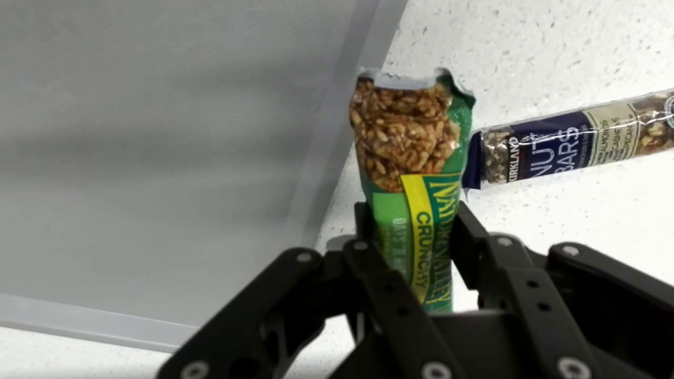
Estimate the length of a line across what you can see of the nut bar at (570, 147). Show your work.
Real span ≈ 3.2 cm
Opposite edges: (563, 114), (575, 169)
Span in pixels = sqrt((575 - 563)^2 + (169 - 114)^2) = 56 px
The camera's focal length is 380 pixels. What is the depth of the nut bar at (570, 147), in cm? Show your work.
Distance from the camera = focal length * real span / span in pixels = 380 * 3.2 / 56 = 21.7 cm
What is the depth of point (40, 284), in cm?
28.9
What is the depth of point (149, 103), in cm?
21.0
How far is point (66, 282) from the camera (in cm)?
28.9
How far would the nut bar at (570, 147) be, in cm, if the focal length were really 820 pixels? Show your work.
Distance from the camera = focal length * real span / span in pixels = 820 * 3.2 / 56 = 46.9 cm
